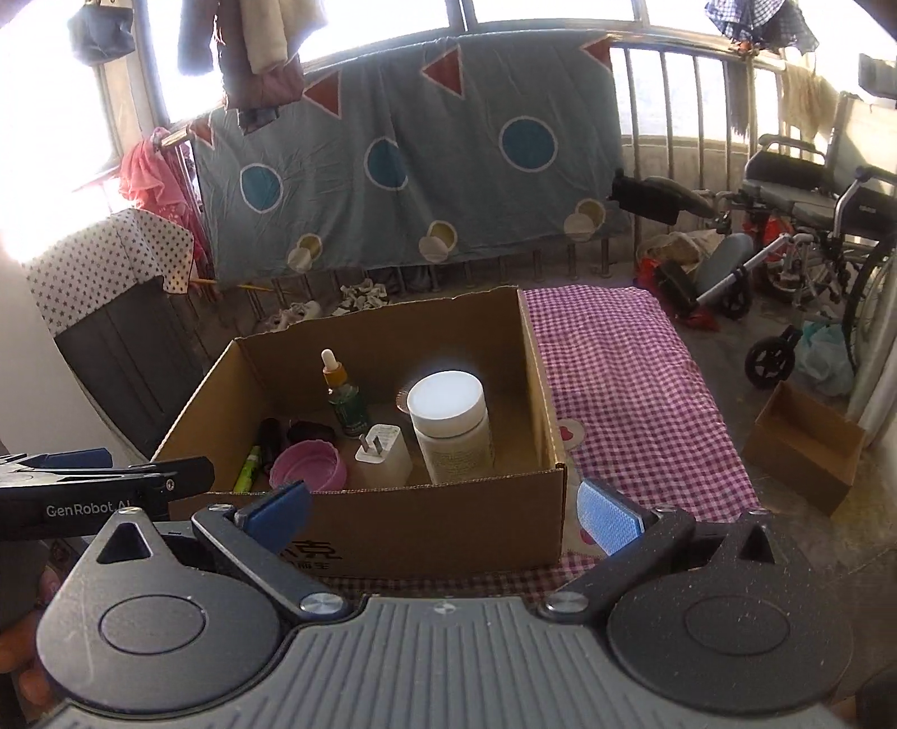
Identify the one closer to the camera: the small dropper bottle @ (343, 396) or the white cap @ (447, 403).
That would be the white cap.
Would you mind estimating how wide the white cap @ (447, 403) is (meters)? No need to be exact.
It measures about 0.05 m.
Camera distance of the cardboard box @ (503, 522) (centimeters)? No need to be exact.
I'd say 23 cm.
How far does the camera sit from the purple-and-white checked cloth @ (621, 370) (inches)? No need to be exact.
Close to 17 in.
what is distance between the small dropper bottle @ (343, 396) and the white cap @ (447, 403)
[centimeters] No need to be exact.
Best guess: 16 cm.
